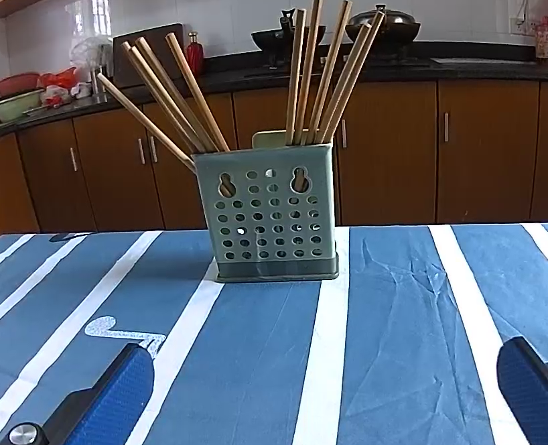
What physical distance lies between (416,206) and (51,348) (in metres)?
1.42

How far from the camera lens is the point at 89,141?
165.4 cm

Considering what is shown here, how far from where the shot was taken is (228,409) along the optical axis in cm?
27.3

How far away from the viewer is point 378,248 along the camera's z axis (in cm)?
46.7

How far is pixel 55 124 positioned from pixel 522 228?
1.83 meters

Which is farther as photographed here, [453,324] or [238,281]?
[238,281]

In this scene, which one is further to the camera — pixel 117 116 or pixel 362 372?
pixel 117 116

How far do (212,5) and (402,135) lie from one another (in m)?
1.19

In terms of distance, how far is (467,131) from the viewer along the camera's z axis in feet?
4.52

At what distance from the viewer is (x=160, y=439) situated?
250mm

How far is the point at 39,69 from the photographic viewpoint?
7.123ft

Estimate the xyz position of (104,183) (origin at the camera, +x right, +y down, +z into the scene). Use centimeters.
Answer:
(-75.3, -17.2, 172.4)

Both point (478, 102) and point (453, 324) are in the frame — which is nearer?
point (453, 324)

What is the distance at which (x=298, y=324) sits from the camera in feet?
1.17

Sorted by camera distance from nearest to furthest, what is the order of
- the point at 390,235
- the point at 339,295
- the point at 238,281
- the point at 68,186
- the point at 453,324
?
the point at 453,324
the point at 339,295
the point at 238,281
the point at 390,235
the point at 68,186

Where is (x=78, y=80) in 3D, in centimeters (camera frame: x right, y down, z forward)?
(-113.0, -79.0, 206.5)

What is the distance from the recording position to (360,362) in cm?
30.2

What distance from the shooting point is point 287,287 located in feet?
1.36

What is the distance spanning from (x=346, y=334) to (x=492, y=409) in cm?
13.9

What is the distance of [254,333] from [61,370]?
184 mm

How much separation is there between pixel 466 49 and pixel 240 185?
1.82 metres

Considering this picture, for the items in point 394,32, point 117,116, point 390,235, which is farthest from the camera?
point 117,116

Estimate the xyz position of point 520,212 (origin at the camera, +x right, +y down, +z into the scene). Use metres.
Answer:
(0.991, -0.041, 1.460)
